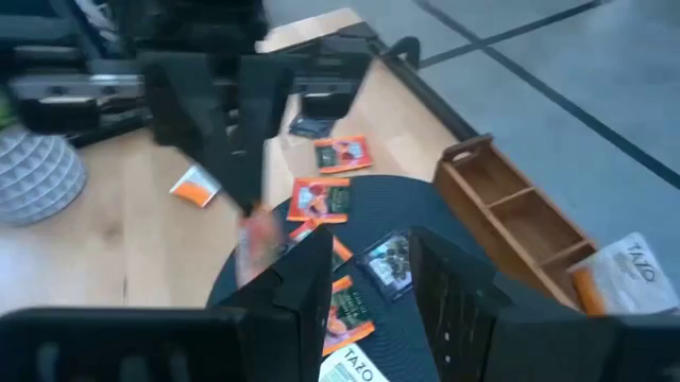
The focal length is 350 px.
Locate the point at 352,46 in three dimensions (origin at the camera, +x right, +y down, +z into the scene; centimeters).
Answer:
(0.9, -9.3, 21.9)

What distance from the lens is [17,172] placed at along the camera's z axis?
0.424 m

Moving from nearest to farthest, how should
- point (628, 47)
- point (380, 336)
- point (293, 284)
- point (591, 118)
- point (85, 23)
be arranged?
1. point (293, 284)
2. point (85, 23)
3. point (380, 336)
4. point (591, 118)
5. point (628, 47)

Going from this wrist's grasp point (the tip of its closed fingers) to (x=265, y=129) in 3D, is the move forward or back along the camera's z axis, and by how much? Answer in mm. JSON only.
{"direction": "forward", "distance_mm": 49}

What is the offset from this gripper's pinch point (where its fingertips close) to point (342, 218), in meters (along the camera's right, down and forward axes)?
(-0.006, 0.015, 0.324)

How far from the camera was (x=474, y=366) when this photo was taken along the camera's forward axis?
67 millimetres

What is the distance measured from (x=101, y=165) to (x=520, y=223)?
602mm

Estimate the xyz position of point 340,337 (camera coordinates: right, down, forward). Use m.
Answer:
(0.002, 0.147, 0.343)

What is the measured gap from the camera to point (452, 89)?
1833 mm

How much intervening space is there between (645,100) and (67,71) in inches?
87.74

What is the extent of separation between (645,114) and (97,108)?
83.72 inches

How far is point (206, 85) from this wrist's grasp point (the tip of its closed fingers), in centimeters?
11.7

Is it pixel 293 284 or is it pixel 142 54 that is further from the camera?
pixel 142 54

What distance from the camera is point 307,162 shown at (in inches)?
19.68

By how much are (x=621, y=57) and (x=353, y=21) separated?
6.348ft

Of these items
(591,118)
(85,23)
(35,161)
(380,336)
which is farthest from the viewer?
(591,118)

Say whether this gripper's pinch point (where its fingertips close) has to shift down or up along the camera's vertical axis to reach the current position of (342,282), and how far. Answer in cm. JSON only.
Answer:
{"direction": "down", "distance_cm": 8.2}

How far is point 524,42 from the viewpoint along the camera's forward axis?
204.6 centimetres

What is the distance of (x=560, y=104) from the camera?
168.3 cm

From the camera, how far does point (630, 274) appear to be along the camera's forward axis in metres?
0.298

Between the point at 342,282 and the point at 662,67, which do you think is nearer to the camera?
the point at 342,282

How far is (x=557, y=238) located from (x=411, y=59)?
0.386 meters

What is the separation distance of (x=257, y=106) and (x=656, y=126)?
202.9 centimetres

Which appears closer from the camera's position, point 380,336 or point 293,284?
point 293,284

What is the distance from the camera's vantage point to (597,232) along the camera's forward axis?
1244mm

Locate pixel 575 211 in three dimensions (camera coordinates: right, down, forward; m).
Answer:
(0.907, 0.079, 1.307)

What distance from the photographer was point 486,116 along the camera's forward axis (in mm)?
1678
